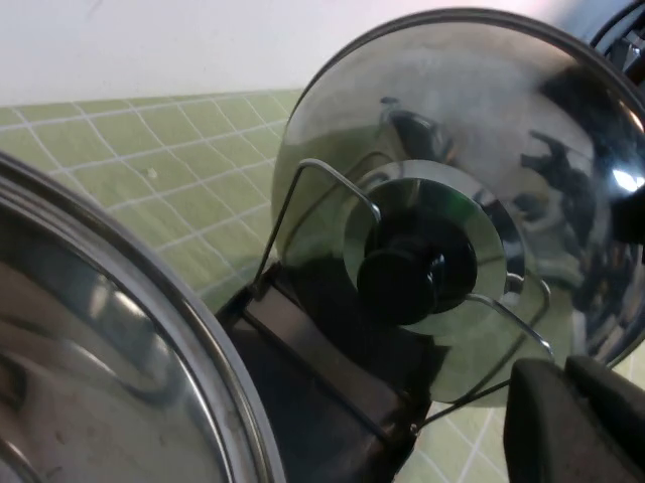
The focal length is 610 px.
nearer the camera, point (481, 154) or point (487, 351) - point (481, 154)
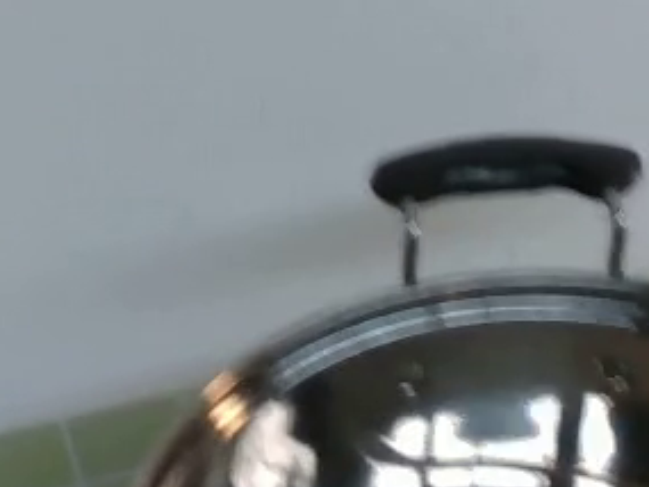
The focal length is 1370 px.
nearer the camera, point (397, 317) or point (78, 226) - point (397, 317)
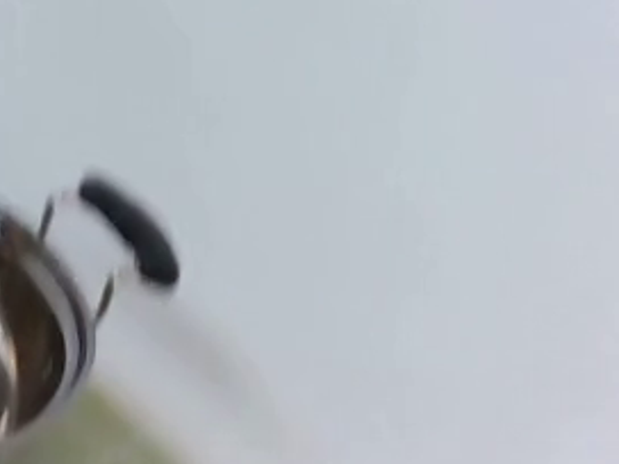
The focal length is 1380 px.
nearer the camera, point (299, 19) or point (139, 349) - point (299, 19)
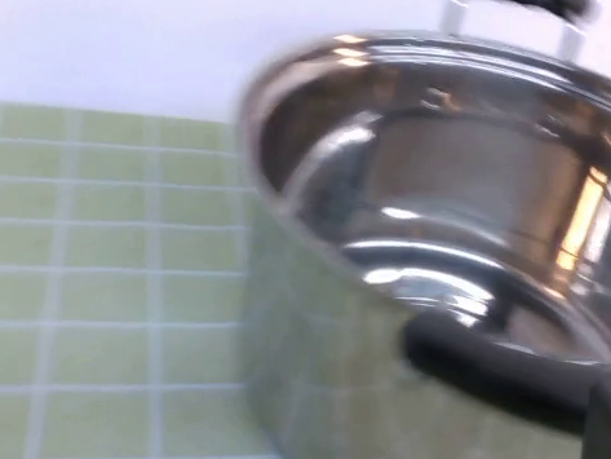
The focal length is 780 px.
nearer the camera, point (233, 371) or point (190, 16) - point (233, 371)
